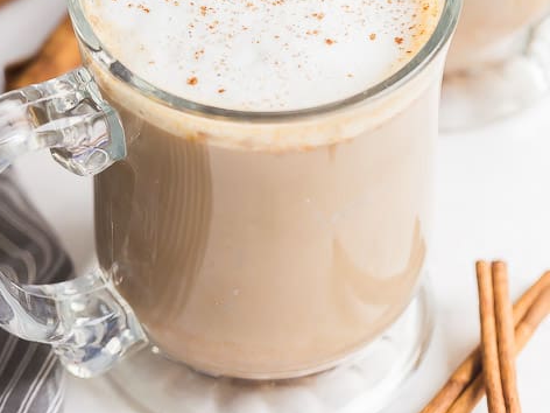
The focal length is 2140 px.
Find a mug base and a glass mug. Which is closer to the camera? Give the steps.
Mug base: pixel (280, 397), depth: about 46.9 cm
Glass mug: pixel (220, 211), depth: about 42.2 cm
Depths: 42.2 < 46.9
Answer: glass mug
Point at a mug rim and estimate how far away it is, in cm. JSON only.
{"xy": [265, 116], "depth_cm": 39.7}
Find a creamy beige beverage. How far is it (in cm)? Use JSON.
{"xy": [259, 176], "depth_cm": 41.2}
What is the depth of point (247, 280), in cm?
43.3
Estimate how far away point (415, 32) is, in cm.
42.4
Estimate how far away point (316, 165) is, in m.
0.412
